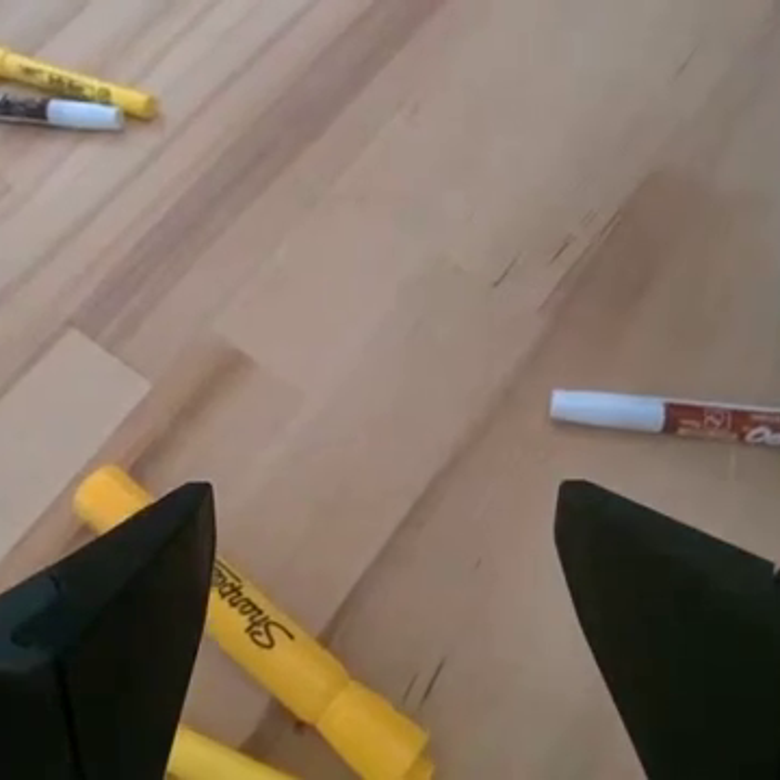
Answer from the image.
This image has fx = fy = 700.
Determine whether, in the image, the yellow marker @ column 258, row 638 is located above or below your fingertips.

Below.

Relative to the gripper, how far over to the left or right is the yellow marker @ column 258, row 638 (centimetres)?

Left: 2.8 cm.

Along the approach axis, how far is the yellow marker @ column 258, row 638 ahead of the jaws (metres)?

About 0.053 m.

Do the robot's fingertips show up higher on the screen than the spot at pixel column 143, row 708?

Yes.

